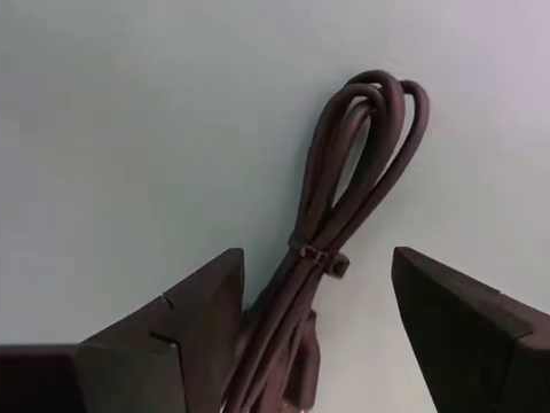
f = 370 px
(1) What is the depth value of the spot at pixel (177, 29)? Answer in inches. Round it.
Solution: The spot at pixel (177, 29) appears at a camera distance of 4 in.
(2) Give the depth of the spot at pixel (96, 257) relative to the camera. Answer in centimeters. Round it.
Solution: The camera is separated from the spot at pixel (96, 257) by 11 cm.
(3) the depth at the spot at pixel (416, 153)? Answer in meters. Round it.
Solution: The spot at pixel (416, 153) is at a depth of 0.11 m.
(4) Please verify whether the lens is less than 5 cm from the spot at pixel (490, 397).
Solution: no
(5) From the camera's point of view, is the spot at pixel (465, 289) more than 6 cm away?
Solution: yes
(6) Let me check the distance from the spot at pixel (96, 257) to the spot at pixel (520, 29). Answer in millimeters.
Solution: The real-world distance between the spot at pixel (96, 257) and the spot at pixel (520, 29) is approximately 139 mm.
